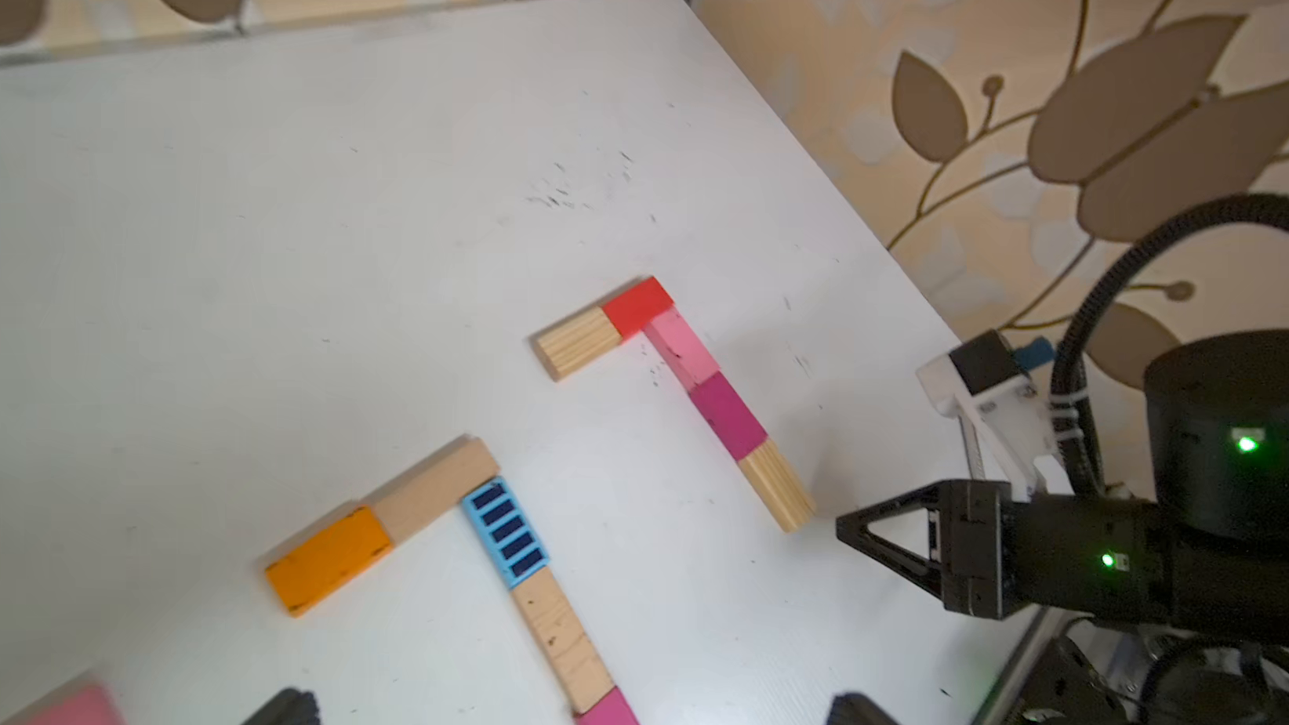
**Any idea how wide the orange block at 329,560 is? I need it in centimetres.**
around 2.9 centimetres

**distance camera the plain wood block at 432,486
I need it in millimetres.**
around 308 millimetres

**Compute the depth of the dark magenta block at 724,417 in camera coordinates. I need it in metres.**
around 0.393 metres

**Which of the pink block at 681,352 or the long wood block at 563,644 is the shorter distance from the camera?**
the long wood block

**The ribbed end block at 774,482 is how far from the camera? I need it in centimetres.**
around 38.4 centimetres

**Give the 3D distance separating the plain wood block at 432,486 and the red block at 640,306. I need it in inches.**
around 8.0 inches

